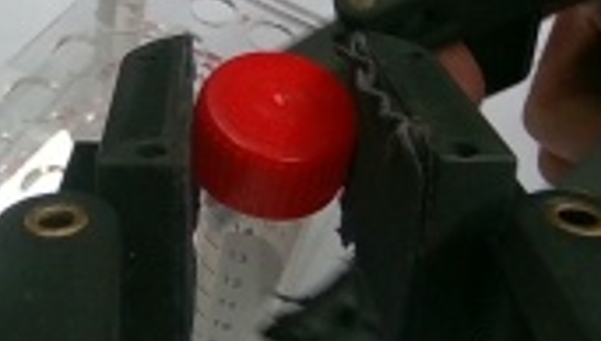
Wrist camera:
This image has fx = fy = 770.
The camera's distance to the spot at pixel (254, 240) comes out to 0.10 metres.
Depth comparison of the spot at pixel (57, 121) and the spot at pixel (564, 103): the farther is the spot at pixel (57, 121).
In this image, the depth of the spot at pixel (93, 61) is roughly 0.24 metres.
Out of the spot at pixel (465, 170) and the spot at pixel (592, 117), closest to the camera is the spot at pixel (465, 170).
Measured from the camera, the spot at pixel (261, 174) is 0.09 metres away.
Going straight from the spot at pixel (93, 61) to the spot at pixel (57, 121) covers 0.03 metres.
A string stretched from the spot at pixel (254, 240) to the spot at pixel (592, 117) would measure 0.11 metres.
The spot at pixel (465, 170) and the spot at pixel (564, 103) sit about 0.12 metres from each other.
